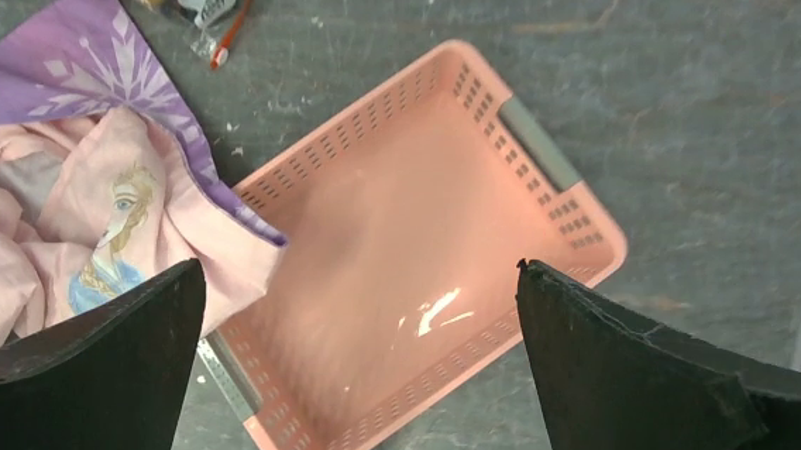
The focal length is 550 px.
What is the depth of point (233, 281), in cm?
39.2
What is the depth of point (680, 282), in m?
0.46
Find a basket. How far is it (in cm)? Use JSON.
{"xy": [411, 206], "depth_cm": 48.2}
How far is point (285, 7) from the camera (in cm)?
52.1
